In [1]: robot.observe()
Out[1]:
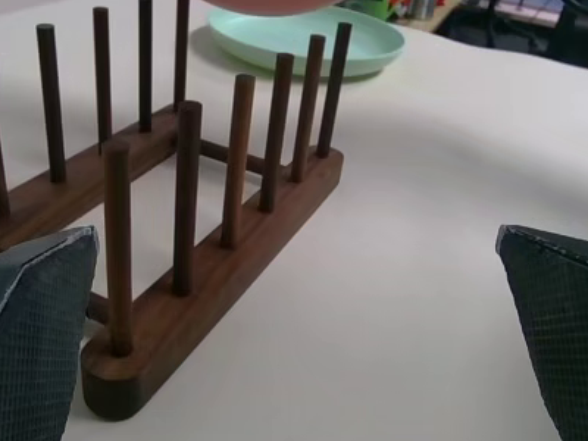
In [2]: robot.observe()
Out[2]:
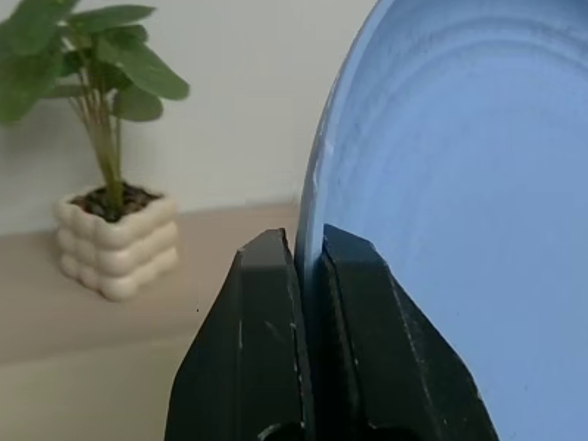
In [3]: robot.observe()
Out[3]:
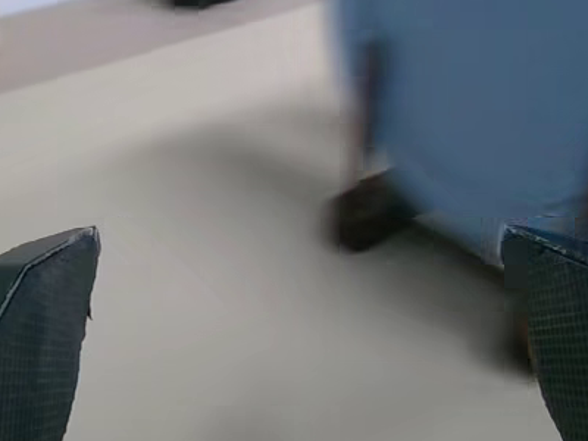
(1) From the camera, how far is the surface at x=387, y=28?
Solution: The camera is 8.8in from the surface at x=387, y=28.
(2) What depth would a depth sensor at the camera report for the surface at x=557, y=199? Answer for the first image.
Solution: It's about 14.7in away.
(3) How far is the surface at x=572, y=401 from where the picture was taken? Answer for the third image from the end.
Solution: About 3.4in.
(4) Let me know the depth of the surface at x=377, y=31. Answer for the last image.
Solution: Maybe 9.0in.
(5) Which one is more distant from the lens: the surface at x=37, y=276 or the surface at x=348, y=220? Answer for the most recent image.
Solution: The surface at x=348, y=220.
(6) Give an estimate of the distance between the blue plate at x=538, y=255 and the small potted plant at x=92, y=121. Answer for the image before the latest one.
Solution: About 16.4in, straight-line.
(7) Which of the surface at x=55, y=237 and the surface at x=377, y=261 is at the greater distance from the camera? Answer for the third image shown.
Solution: It would be the surface at x=377, y=261.
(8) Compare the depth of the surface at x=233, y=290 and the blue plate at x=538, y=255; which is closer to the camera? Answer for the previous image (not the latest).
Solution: The closer one is the surface at x=233, y=290.
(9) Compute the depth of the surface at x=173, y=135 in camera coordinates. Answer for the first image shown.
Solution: It's about 13.7in away.
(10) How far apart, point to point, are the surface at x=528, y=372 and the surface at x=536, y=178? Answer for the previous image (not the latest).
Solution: ~2.0in
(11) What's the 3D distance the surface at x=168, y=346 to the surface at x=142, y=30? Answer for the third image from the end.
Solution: Best guess: 7.1in.
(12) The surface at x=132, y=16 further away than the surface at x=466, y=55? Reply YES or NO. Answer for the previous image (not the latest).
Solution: YES
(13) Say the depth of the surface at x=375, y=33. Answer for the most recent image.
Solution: Estimated at 9.0in.
